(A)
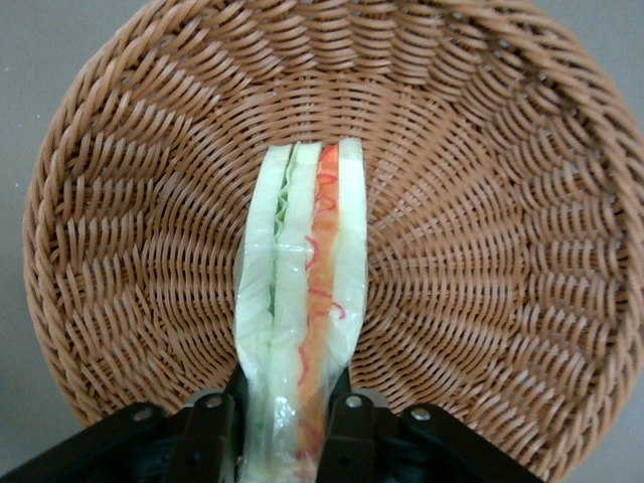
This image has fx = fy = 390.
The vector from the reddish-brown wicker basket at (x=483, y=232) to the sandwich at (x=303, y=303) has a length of 0.120 meters.
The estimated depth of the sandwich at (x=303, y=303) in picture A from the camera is 0.144 meters.
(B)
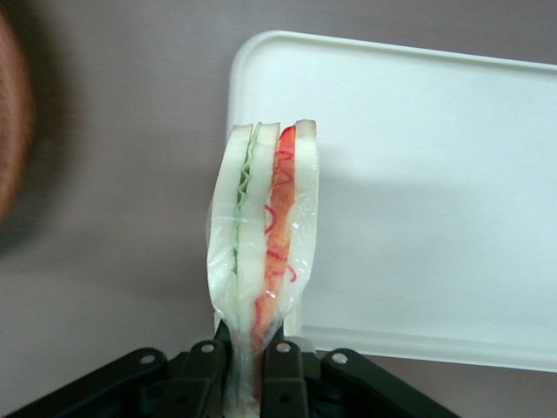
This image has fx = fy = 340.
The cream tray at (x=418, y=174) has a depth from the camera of 0.281 meters.
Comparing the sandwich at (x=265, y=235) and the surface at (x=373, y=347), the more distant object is the surface at (x=373, y=347).
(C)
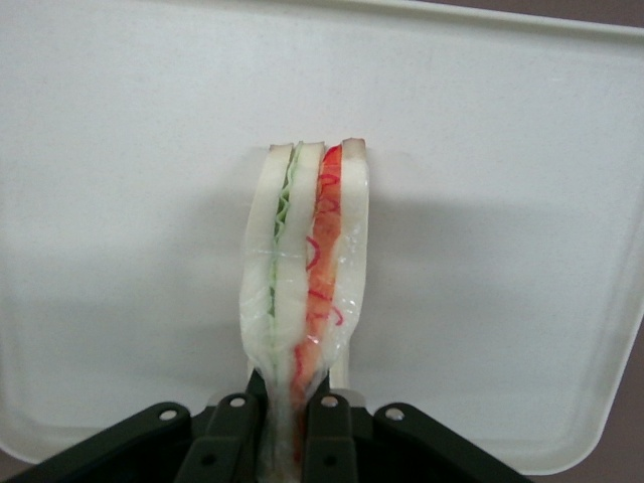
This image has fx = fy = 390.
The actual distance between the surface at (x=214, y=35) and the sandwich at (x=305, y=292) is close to 0.136 meters.
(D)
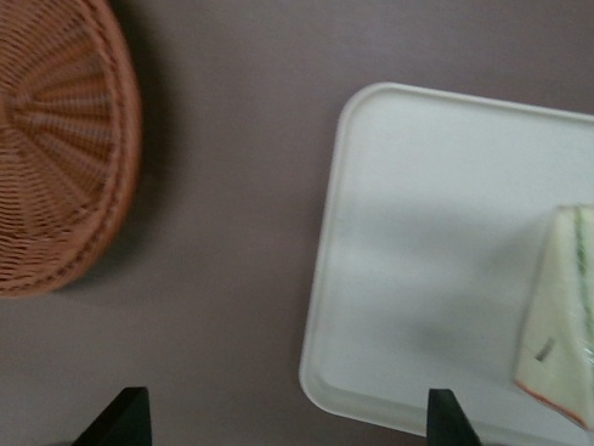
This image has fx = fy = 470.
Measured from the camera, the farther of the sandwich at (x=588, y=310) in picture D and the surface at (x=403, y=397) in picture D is the surface at (x=403, y=397) in picture D.
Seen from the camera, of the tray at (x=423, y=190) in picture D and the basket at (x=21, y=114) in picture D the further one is the basket.
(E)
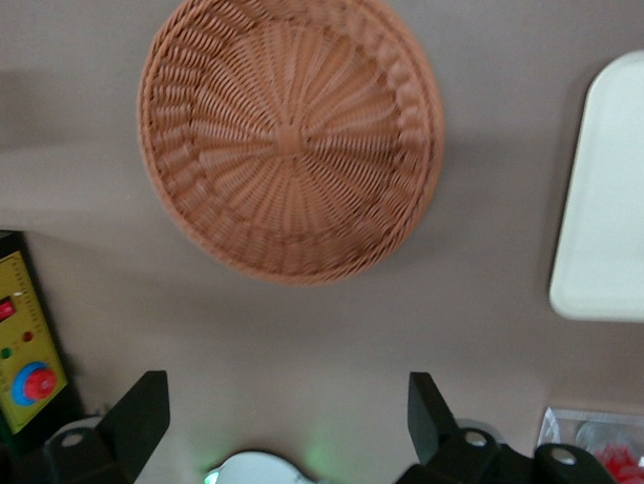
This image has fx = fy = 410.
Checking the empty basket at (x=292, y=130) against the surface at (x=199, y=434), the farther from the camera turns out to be the surface at (x=199, y=434).
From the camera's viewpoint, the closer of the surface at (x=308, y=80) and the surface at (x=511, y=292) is the surface at (x=308, y=80).
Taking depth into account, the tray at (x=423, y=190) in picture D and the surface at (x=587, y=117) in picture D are 0.116 meters apart.
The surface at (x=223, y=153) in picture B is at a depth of 0.279 meters.
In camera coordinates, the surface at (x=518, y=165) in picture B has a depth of 0.277 meters.
